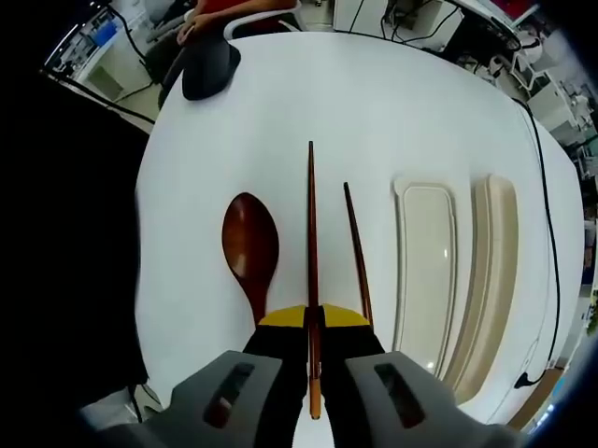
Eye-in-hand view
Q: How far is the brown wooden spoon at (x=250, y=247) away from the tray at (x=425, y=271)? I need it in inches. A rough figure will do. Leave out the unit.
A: 5
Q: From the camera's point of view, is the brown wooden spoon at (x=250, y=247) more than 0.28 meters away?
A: No
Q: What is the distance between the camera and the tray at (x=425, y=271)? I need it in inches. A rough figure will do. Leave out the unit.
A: 5
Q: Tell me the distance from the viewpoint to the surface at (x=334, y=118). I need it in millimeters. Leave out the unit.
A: 149
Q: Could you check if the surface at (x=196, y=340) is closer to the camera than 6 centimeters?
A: No
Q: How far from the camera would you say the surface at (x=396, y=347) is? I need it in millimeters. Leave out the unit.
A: 120
